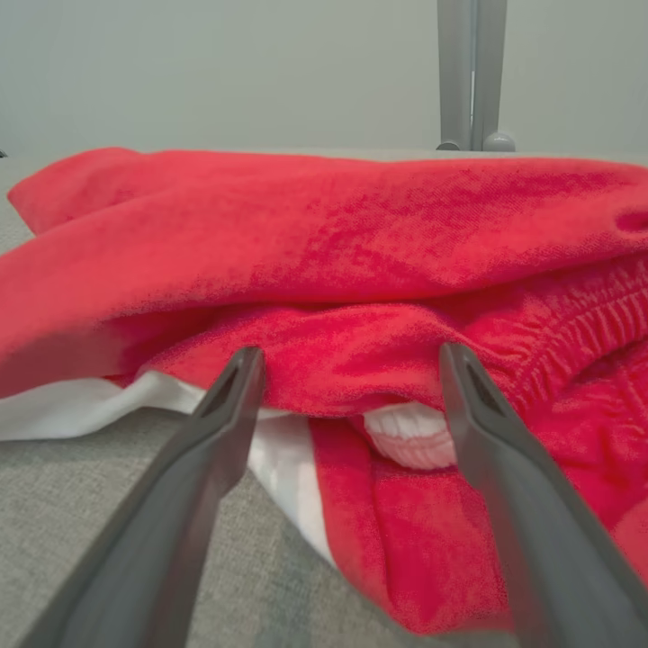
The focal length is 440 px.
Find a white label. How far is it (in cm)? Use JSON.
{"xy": [412, 435], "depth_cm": 11.5}
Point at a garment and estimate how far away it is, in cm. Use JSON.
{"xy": [391, 269], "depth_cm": 11.8}
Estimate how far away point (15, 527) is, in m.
0.138
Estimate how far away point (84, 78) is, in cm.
69.1
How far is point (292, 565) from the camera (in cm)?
11.6
